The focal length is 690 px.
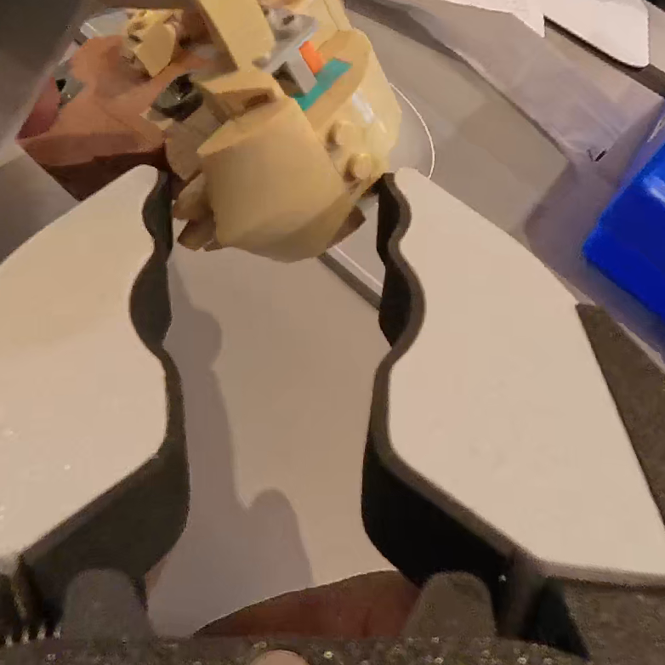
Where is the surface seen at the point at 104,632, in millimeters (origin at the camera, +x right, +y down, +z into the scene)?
(-19, 24, 60)

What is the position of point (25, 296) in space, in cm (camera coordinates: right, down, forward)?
(-4.1, -0.5, 8.9)

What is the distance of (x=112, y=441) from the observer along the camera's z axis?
7.4 centimetres

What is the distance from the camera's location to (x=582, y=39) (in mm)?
465

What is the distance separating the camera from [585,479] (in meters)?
0.076

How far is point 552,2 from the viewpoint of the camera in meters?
0.479

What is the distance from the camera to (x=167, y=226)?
0.397 ft

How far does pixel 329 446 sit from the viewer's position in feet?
0.666

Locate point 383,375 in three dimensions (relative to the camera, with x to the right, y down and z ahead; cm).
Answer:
(0.6, 0.4, 8.5)

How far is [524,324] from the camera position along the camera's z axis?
9.3 centimetres

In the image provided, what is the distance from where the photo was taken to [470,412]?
0.266ft

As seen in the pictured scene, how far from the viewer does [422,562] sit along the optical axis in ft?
0.258
